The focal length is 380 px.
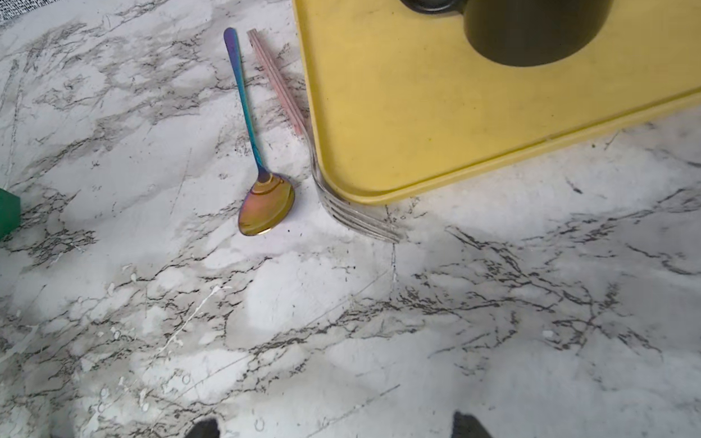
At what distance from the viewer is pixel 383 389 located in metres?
0.18

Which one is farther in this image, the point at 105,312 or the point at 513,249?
the point at 105,312

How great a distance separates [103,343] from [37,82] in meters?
0.33

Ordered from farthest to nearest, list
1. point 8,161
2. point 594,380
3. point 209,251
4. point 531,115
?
1. point 8,161
2. point 209,251
3. point 531,115
4. point 594,380

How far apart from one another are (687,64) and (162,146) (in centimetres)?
34.4

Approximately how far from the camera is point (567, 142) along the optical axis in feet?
0.68

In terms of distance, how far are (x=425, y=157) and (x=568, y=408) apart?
0.14 metres

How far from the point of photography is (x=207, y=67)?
32.8 cm

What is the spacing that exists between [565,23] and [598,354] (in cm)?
15.9

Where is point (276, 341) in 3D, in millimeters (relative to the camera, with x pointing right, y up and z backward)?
(-42, -65, -209)

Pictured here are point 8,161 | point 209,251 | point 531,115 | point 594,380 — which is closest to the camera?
point 594,380

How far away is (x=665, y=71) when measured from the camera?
21.1 centimetres

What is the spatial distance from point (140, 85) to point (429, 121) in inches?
10.73

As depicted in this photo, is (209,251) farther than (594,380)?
Yes

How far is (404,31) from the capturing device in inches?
10.83

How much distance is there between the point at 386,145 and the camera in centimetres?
23.9

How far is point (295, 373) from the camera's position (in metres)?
0.20

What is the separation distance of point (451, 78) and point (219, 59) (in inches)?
7.94

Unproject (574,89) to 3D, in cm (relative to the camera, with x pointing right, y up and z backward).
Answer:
(12.5, 6.8, -22.1)

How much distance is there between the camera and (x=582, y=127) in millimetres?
211

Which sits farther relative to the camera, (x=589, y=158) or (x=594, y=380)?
(x=589, y=158)

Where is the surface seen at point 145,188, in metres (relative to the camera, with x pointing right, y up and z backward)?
(-0.162, 0.022, -0.288)

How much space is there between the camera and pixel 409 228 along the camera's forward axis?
0.22 metres
